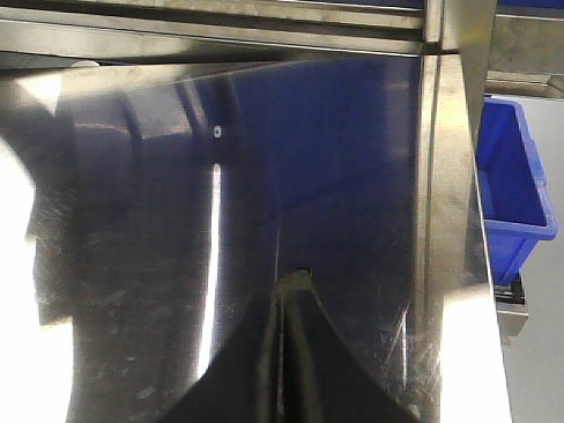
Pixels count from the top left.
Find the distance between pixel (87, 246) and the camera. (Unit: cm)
44.8 cm.

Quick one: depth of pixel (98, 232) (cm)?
45.8 cm.

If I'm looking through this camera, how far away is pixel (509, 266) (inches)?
41.9 in.

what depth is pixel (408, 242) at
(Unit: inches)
16.5 in.

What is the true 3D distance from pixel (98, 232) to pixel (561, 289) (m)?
1.059 m.

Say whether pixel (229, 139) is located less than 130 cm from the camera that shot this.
Yep.

